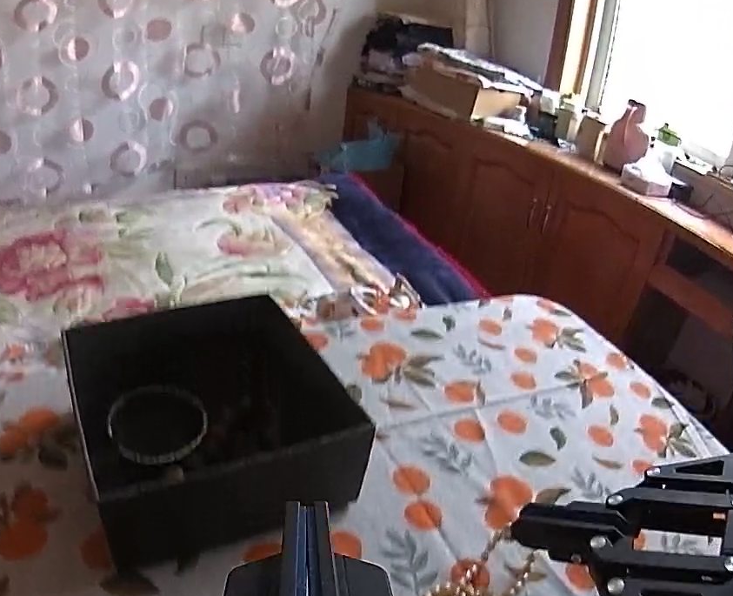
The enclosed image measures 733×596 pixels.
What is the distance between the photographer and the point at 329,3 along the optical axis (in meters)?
1.982

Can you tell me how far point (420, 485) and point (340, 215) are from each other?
114.6 centimetres

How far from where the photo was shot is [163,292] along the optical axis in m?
0.913

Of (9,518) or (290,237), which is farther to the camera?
(290,237)

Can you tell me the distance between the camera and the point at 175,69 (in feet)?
5.965

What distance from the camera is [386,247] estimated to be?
1248mm

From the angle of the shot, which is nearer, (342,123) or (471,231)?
(471,231)

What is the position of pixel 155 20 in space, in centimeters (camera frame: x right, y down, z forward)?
(-73.1, -105.9, 168.0)

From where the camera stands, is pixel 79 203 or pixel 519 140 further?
pixel 79 203

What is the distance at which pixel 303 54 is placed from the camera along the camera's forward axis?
2.041m

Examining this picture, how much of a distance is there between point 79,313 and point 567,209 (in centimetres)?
127.1

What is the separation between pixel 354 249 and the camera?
1230 mm

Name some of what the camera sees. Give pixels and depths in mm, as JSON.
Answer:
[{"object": "black box", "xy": [221, 420], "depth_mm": 279}]

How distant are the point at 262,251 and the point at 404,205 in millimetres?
1049

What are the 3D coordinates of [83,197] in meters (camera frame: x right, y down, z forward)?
(-1.075, -0.425, 1.852)

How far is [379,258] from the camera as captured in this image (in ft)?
3.955

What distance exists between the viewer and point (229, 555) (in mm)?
220

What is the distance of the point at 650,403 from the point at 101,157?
1.988 m
